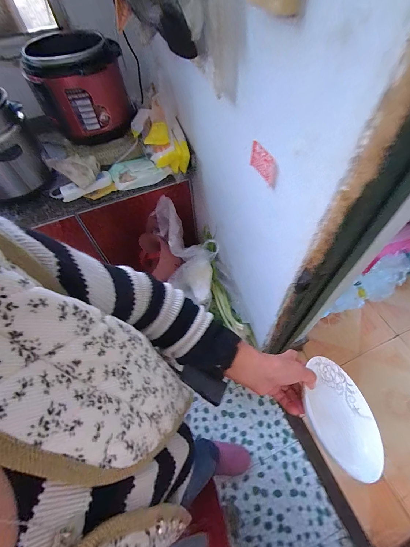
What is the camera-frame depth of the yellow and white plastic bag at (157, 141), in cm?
84.8
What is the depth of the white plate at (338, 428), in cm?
43.4
